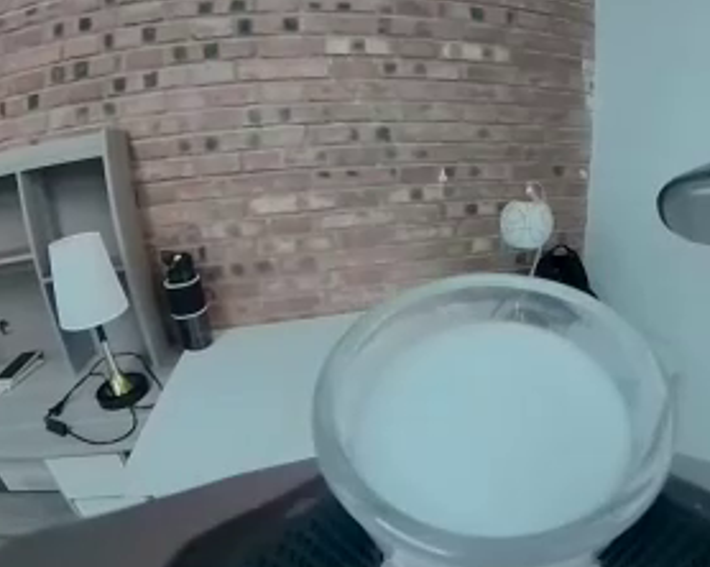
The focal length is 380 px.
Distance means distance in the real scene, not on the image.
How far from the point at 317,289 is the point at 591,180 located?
0.967m

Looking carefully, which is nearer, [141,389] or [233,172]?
[141,389]

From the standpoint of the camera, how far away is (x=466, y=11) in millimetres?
916

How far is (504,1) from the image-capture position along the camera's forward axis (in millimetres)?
905

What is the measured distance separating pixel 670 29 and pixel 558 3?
0.375 m

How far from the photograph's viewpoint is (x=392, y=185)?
107.4cm

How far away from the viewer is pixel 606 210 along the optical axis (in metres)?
1.053

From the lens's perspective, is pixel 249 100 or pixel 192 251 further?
pixel 192 251

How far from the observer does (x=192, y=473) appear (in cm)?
65.2

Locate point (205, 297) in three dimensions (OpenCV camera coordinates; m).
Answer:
(-0.424, 0.040, 1.132)

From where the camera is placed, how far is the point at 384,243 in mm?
1130

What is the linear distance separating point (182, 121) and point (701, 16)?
1.333 metres

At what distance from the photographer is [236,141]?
1.002 meters

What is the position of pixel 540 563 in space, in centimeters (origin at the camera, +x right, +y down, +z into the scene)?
(2.4, 4.2, 4.5)

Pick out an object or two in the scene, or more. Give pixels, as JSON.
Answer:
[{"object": "cup", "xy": [491, 432]}]

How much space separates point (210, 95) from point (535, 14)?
0.945 meters

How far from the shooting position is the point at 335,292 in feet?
3.821
